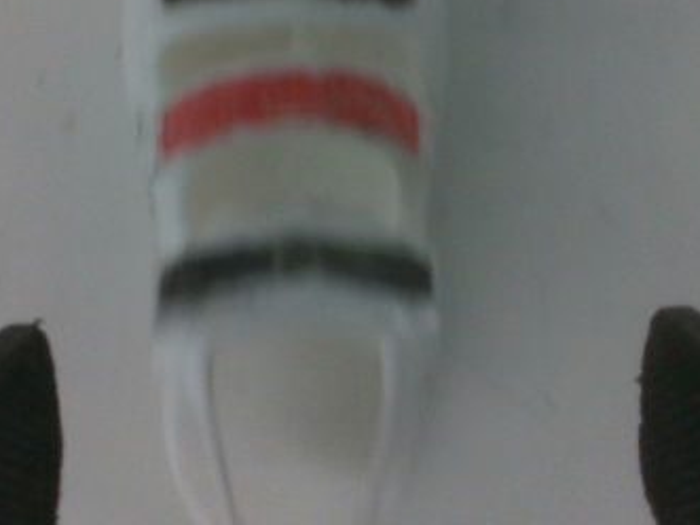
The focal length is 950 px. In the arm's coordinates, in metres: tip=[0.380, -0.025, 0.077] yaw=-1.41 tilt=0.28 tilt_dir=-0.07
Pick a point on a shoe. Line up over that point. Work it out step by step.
Shoe: at (284, 145)
Going straight down, the gripper lands at: (339, 314)
Error right in the picture ≈ -0.007 m
Error up in the picture ≈ 0.026 m
Picture right, in the arm's axes = (cos(yaw), sin(yaw)) = (cos(-1.41), sin(-1.41)) = (0.160, -0.987)
Picture up, in the arm's axes = (-sin(yaw), cos(yaw)) = (0.987, 0.160)
Move = error right × picture right + error up × picture up = -0.007 × (0.160, -0.987) + 0.026 × (0.987, 0.160) = (0.025, 0.011) m
Target = tip + move = (0.380, -0.025) + (0.025, 0.011) = (0.405, -0.014) m
Distance to move = √(0.025² + 0.011²) = 0.027 m
Lined up already (within 0.02 m)? 0.027 ≥ 0.02, so no
